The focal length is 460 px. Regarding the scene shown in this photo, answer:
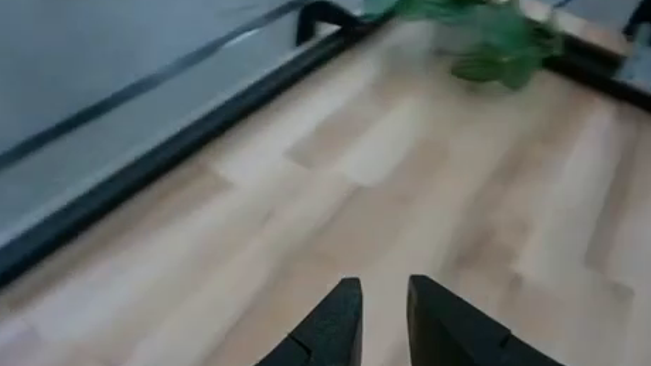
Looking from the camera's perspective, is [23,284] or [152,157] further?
[152,157]

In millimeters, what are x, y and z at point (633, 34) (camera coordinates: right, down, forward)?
(420, -203, 620)

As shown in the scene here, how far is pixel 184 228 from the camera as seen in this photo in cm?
34.7

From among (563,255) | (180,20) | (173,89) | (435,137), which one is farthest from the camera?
(180,20)

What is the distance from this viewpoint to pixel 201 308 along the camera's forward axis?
303 millimetres

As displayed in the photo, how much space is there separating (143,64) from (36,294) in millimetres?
1801

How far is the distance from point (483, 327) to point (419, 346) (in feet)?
0.06

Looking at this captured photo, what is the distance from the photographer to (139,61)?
6.348 ft

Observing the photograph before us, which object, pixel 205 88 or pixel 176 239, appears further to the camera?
pixel 205 88

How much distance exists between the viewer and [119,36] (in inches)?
80.37

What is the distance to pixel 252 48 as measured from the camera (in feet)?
6.80

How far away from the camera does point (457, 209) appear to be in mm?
389

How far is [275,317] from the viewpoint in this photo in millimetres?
303

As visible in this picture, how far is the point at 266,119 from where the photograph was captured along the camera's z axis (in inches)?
17.53

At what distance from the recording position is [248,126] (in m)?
0.44

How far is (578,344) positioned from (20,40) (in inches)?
90.06

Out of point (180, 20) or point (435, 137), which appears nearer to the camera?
point (435, 137)

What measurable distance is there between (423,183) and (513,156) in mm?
108

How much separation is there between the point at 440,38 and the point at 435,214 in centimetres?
26.0

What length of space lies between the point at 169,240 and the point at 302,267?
3.91 inches

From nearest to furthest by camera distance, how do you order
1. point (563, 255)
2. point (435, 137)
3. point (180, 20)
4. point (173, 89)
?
point (563, 255)
point (435, 137)
point (173, 89)
point (180, 20)

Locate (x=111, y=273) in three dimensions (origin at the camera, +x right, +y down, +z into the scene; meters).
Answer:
(-0.146, 0.062, 0.314)

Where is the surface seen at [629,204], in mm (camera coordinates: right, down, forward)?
(284, 20, 415)
